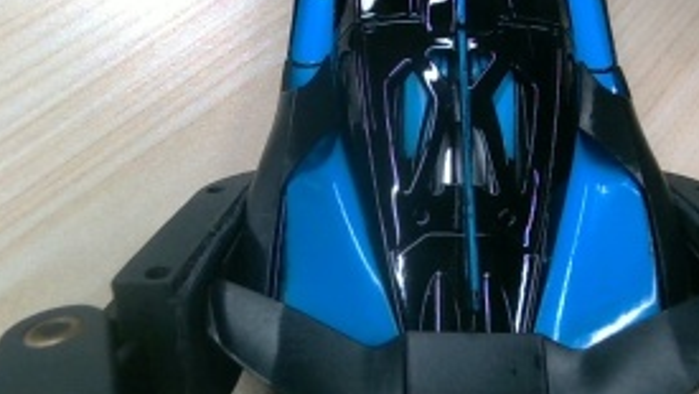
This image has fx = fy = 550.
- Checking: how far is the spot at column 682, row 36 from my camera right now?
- roughly 5.1 inches
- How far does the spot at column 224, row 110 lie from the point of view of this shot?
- roughly 5.0 inches
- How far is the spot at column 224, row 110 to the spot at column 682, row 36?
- roughly 4.4 inches
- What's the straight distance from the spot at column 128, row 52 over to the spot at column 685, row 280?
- roughly 5.1 inches
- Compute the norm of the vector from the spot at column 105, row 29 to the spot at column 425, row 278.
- roughly 4.5 inches
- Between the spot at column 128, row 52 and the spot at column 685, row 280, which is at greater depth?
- the spot at column 128, row 52
